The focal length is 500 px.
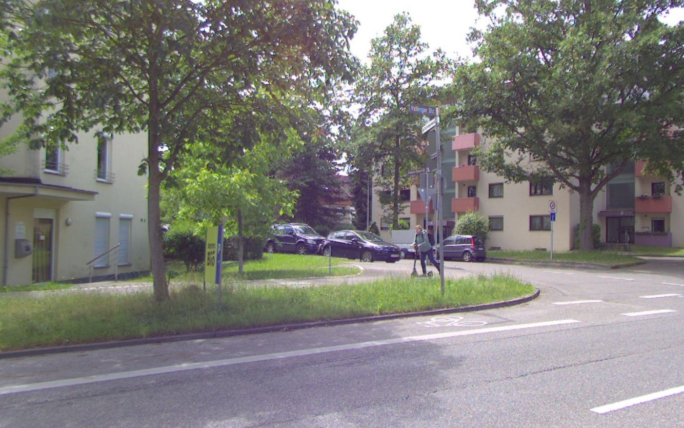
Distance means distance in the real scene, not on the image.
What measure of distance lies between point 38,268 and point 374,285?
1264 centimetres

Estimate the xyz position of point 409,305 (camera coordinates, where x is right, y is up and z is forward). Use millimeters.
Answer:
(1311, -1701, 9788)

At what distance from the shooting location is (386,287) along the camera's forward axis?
1068cm

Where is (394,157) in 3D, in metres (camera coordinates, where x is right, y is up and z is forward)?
(3.90, 4.05, 37.65)

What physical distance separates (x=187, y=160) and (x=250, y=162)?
188 cm

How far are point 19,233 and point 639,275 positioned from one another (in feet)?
67.5

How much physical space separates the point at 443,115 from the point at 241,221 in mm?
17861

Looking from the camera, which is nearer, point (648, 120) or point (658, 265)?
point (658, 265)

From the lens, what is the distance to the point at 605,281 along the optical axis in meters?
15.2

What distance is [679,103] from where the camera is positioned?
79.5ft

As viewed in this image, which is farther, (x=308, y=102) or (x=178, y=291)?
(x=308, y=102)

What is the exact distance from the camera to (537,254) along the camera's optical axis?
26532mm

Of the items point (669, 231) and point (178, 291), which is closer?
point (178, 291)

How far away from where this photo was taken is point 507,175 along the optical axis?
34.5 metres

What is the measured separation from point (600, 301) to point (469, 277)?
305 centimetres

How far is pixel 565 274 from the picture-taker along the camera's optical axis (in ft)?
56.7

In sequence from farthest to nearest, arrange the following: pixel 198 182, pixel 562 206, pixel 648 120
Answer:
pixel 562 206 > pixel 648 120 > pixel 198 182

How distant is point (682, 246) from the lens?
3523 centimetres

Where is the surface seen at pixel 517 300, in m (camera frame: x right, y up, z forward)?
(3.93, -1.86, 11.31)

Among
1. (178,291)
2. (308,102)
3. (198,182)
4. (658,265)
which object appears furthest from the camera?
(658,265)

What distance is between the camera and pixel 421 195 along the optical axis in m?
21.2

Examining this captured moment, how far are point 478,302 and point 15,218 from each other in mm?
14131

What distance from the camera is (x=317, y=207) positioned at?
175ft
